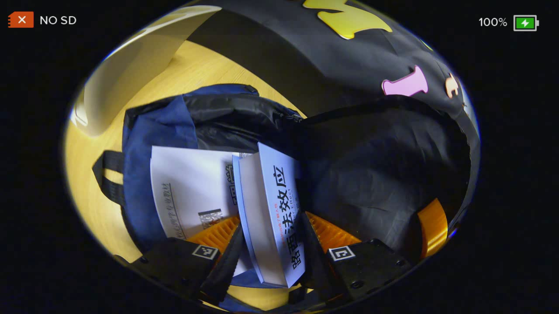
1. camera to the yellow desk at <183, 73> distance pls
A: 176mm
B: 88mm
A
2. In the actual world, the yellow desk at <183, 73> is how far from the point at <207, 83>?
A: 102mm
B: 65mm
B
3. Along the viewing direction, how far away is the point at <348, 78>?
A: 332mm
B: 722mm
A
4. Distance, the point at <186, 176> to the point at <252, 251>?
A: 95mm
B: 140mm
A
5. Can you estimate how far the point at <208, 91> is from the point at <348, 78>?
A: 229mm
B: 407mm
B
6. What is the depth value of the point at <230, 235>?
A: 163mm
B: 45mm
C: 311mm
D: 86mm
D
